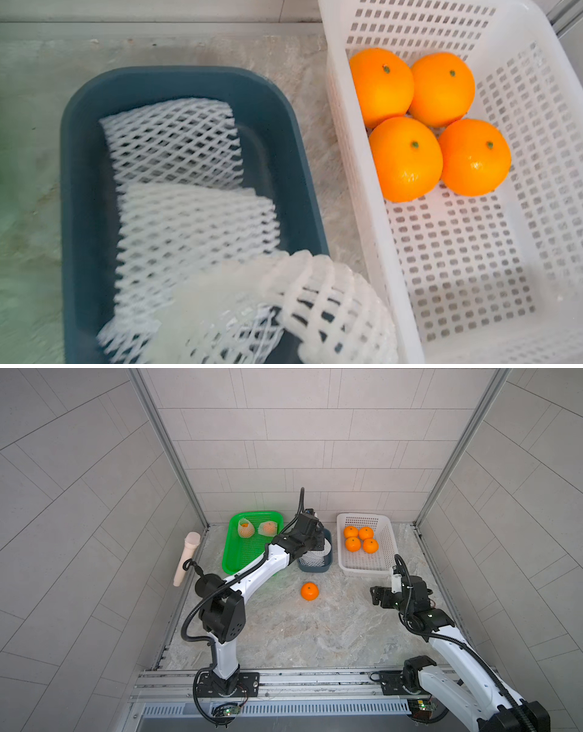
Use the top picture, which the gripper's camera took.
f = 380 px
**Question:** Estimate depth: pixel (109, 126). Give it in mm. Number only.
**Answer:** 290

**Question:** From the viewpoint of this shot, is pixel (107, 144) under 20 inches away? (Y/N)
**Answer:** Y

